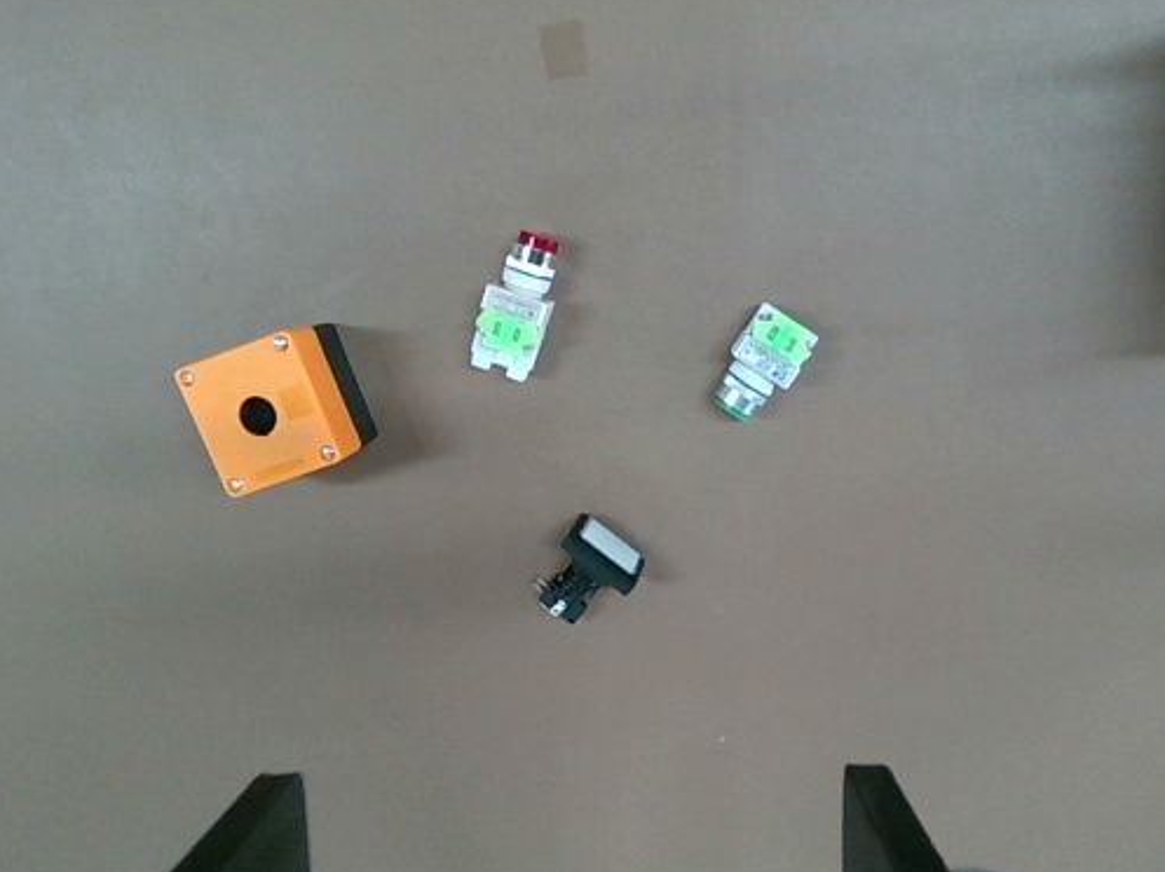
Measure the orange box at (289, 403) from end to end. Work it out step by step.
Physical size ≈ 8.6 cm
Endpoints: (202, 436), (352, 380)
Size in pixels = √((352 - 202)² + (436 - 380)²) = 160 px
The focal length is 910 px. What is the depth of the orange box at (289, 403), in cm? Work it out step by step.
Distance = focal length × physical size / size in pixels = 910 × 8.6 / 160 = 48.9 cm
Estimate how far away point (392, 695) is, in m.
0.60
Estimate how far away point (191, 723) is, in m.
0.61
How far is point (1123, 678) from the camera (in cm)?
57.0
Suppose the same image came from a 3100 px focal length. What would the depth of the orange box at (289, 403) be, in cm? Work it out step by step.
Distance = focal length × physical size / size in pixels = 3100 × 8.6 / 160 = 166.6 cm
